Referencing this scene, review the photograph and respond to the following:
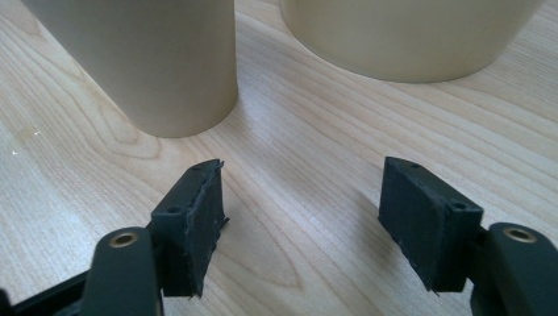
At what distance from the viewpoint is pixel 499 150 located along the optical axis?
0.122m

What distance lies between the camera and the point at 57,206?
0.109 meters

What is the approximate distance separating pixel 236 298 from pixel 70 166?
0.287 ft

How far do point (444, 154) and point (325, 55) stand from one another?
2.95 inches

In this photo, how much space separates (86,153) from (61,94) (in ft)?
0.137

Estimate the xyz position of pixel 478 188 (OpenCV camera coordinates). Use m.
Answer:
(0.079, 0.012, 0.113)

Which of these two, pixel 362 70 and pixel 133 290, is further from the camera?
pixel 362 70

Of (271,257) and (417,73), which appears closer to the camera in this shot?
(271,257)

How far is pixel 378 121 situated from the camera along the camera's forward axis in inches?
5.13

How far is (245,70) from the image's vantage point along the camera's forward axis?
14.8 centimetres

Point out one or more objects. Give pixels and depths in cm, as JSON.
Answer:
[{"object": "cup", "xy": [141, 59], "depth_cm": 8.6}]

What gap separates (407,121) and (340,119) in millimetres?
31

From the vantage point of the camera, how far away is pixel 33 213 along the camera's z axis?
107 millimetres

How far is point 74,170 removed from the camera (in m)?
0.117

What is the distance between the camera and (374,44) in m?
0.130

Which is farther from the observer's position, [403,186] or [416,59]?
[416,59]

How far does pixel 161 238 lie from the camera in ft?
0.201

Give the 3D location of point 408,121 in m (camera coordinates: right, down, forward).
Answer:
(0.060, -0.016, 0.130)
